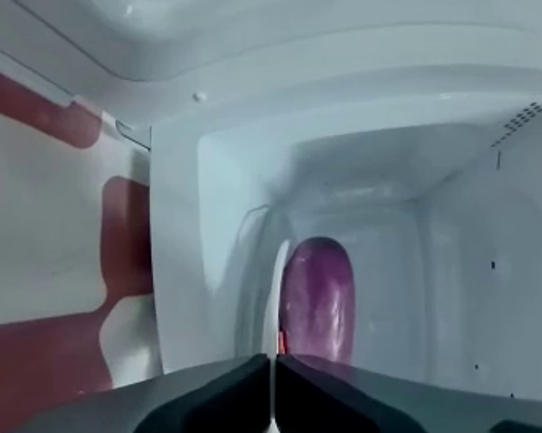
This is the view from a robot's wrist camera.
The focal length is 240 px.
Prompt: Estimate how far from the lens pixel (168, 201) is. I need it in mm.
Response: Around 99 mm.

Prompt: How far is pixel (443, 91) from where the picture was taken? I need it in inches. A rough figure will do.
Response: Depth: 3 in.

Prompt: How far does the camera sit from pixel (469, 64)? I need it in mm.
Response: 71 mm.

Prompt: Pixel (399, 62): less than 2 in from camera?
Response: no

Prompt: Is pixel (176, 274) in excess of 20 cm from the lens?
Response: no

